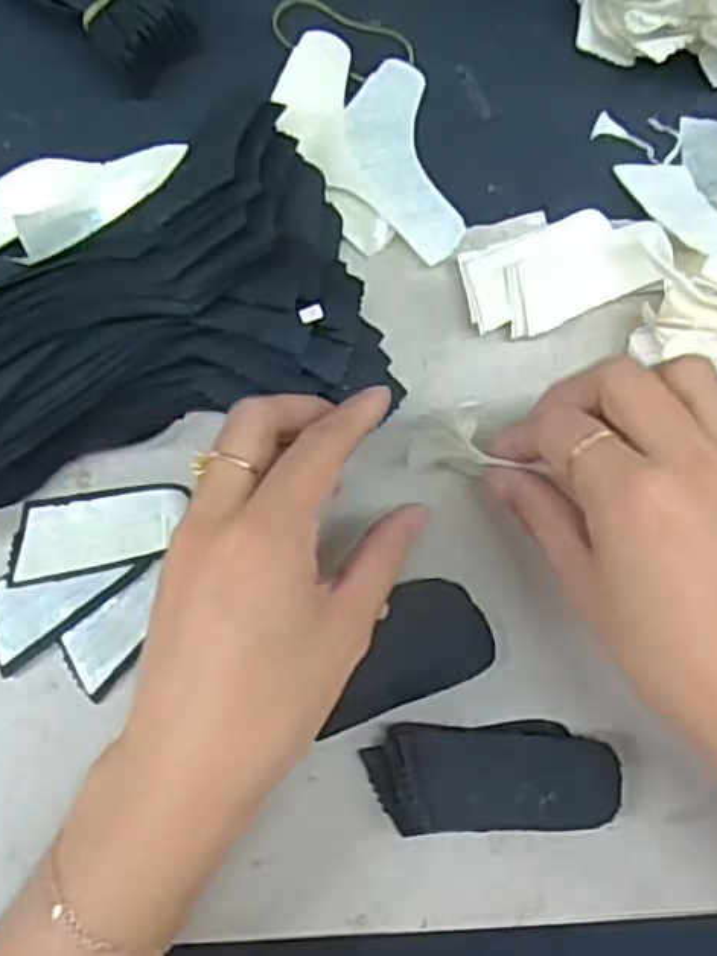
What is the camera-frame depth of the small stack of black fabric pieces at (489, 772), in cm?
31.3
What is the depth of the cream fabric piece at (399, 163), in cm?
35.5
